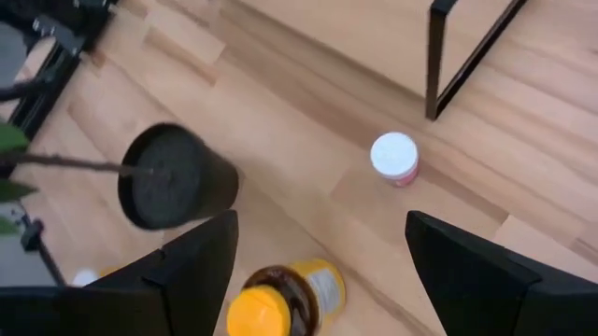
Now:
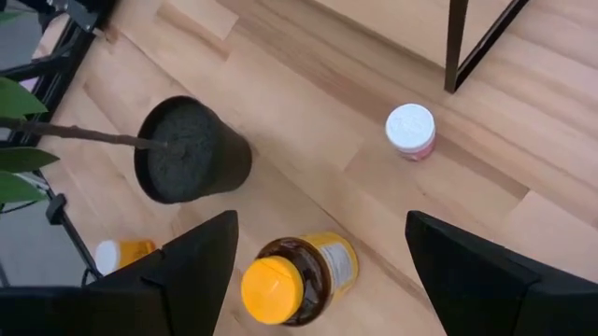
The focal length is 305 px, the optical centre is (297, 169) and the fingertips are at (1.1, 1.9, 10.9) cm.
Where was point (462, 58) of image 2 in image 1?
[442, 87]
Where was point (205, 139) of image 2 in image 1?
[191, 166]
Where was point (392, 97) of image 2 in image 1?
[376, 124]
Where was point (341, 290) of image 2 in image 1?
[329, 318]
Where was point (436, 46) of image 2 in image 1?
[416, 76]
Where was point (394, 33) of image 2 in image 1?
[376, 63]
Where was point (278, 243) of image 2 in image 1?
[265, 272]
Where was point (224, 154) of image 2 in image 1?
[212, 180]
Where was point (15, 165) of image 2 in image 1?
out of view
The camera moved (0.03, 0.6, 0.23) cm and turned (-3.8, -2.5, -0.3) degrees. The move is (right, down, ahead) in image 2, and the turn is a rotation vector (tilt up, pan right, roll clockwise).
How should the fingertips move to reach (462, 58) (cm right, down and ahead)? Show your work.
In image 1: (442, 87)
Lens distortion: small
With the camera's turn undone = (442, 87) rotated by (3.8, 2.5, 0.3) degrees = (462, 64)
Parallax in y = 64 − 58 = 6 px, too small to triangulate
Depth ≈ 26.7 cm
Right of the camera ≈ 14.7 cm
Down from the camera ≈ -9.8 cm
Offset = (right, down, depth) − fingertips = (14.7, -9.8, 26.7) − (1.1, 1.9, 10.9) = (13.6, -11.7, 15.8) cm
Between the fingers? no
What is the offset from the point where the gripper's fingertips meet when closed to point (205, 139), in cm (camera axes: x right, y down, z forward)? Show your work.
In image 1: (191, 166)
Lens distortion: small
With the camera's turn undone = (191, 166) rotated by (3.8, 2.5, 0.3) degrees = (205, 145)
Parallax in y = 145 − 139 = 6 px, too small to triangulate
Depth ≈ 33.1 cm
Right of the camera = (x − centre x) × depth / focal length = (205 − 297) × 33.1 / 305 = -10.0 cm
Down from the camera = (y − centre y) × depth / focal length = (139 − 169) × 33.1 / 305 = -3.3 cm
Offset = (right, down, depth) − fingertips = (-10.0, -3.3, 33.1) − (1.1, 1.9, 10.9) = (-11.1, -5.2, 22.2) cm
Between the fingers? no
